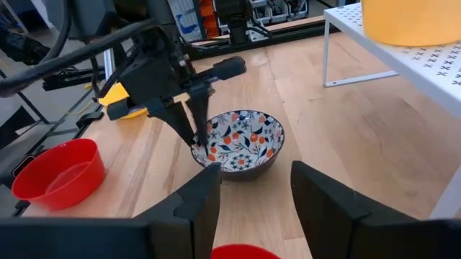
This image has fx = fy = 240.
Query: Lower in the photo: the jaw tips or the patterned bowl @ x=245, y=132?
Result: the jaw tips
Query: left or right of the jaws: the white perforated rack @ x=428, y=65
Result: right
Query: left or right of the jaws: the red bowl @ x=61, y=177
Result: left
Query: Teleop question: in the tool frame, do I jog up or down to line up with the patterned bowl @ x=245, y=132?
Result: down
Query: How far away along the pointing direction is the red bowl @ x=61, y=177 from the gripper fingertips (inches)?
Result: approx. 9.4 inches
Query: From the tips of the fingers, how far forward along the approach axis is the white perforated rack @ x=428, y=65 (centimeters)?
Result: approx. 11.1 centimeters
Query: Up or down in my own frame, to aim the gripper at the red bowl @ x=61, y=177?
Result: down
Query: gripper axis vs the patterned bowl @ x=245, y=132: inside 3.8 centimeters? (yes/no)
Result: no
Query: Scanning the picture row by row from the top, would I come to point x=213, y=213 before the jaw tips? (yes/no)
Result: no
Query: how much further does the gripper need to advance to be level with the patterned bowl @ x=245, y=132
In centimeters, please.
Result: approx. 22.5 centimeters
